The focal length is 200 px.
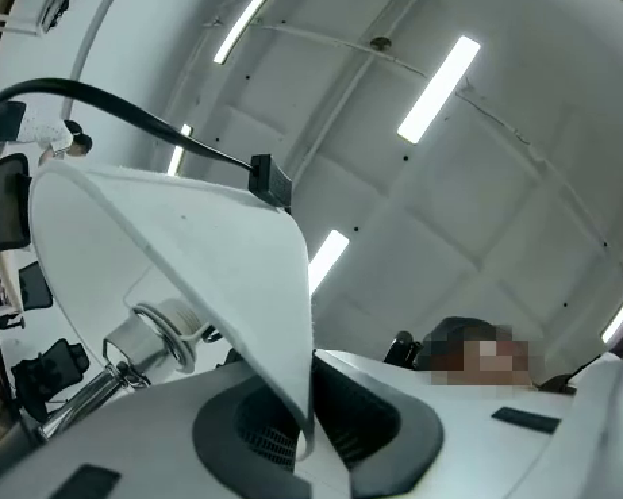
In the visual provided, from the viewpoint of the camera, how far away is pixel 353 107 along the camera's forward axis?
2266 mm

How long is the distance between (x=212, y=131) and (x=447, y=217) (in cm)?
369.3

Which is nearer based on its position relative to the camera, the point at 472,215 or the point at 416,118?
the point at 416,118

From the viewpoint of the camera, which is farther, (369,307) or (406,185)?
(369,307)

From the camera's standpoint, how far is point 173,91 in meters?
2.711

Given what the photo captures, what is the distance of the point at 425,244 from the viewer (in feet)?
7.935

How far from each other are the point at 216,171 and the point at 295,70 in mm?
1952

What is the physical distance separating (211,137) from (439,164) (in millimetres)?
3400

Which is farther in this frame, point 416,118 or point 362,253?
point 362,253

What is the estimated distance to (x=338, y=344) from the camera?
10.235 feet

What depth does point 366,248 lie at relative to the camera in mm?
2650

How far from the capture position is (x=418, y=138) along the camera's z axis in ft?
4.653

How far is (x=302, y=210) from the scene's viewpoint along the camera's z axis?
109.35 inches

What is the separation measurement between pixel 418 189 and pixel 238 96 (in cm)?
300.2

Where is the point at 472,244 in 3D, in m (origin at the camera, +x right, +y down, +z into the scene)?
(2.052, -0.066, 2.219)

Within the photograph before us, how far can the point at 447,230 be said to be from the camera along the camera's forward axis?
2.293 m

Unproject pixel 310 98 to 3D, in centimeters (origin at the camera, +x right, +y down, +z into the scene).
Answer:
(-1.2, -200.7, 232.9)

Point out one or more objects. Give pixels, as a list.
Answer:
- black cord (116, 103)
